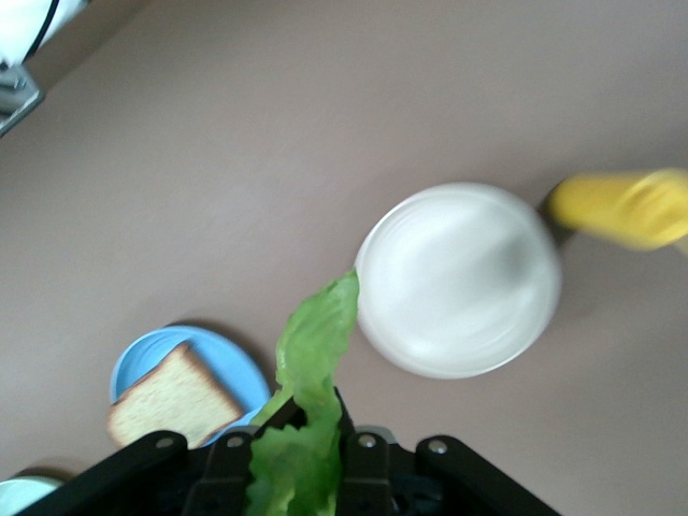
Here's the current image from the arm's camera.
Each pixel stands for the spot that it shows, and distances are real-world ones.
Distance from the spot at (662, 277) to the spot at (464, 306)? I get 19.9cm.
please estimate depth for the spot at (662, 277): About 41.8cm.
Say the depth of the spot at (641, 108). Roughly 38.7cm from the viewpoint.
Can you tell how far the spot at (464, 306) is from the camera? The camera is 44.6cm from the spot at (464, 306).
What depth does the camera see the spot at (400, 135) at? Close to 42.1cm.
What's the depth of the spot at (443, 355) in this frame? The camera is 45.7cm from the spot at (443, 355).
